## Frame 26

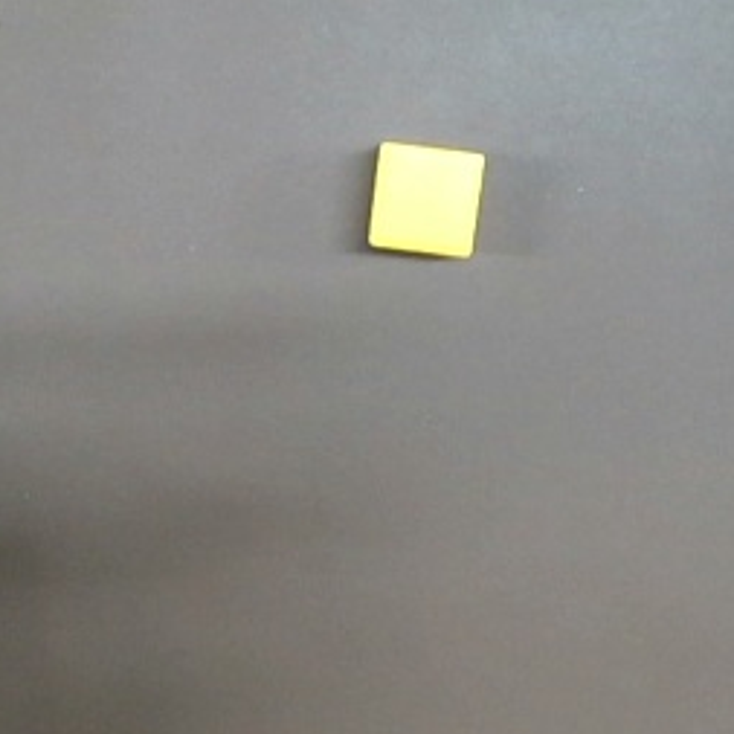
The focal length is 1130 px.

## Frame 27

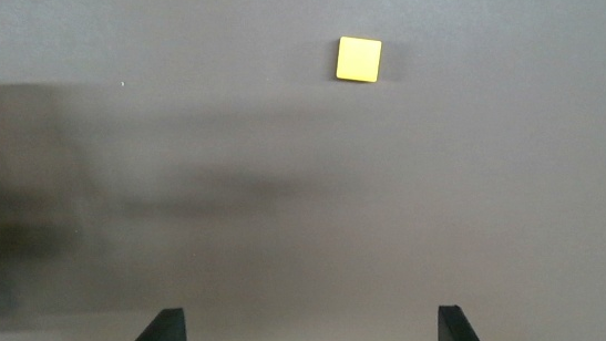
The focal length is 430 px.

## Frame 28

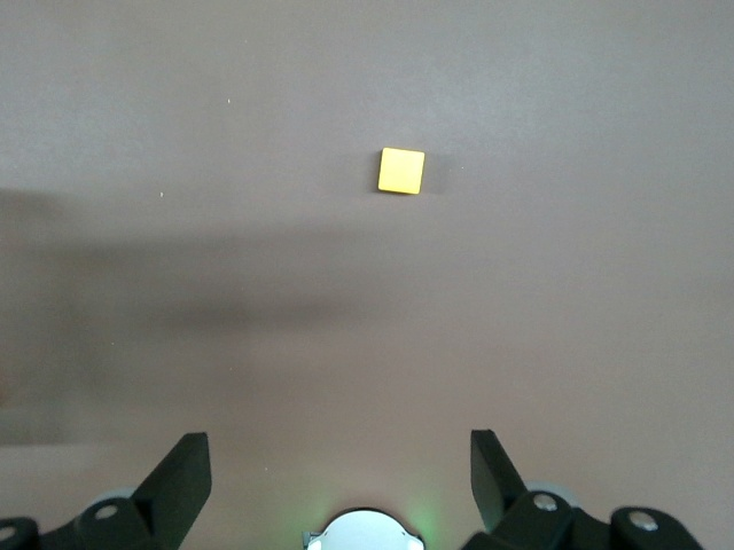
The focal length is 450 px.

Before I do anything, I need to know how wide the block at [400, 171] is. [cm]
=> Around 5.2 cm, I'd say.
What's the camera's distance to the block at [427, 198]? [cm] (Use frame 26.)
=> The depth is 54.3 cm.
